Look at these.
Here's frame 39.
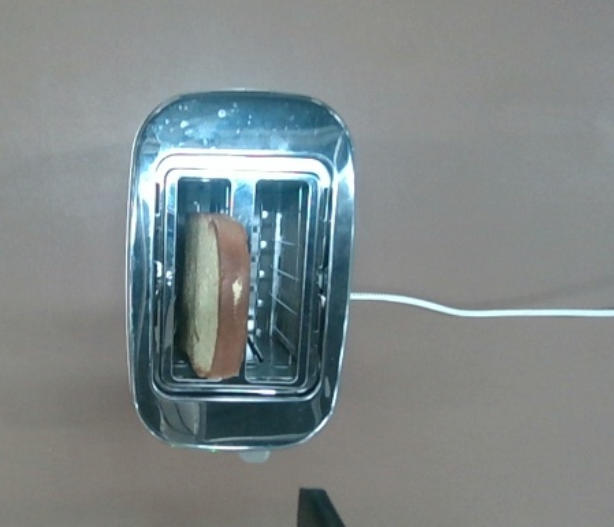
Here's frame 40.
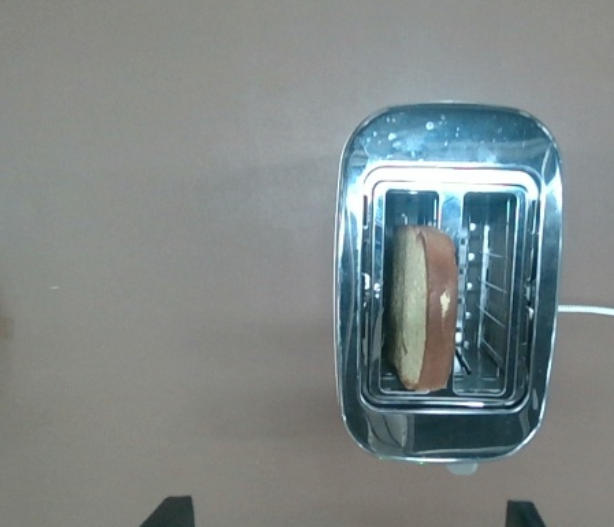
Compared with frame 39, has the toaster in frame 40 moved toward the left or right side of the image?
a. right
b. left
a
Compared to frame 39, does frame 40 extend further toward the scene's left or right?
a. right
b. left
b
